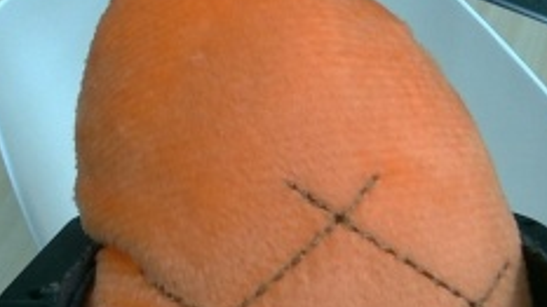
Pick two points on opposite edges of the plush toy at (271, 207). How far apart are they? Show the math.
True span: about 5.8 cm
Edge pixels: (80, 207), (508, 207)
Apparent span = 508 - 80 = 428 px
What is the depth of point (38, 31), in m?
0.222
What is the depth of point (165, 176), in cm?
6.2
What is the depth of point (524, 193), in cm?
21.2
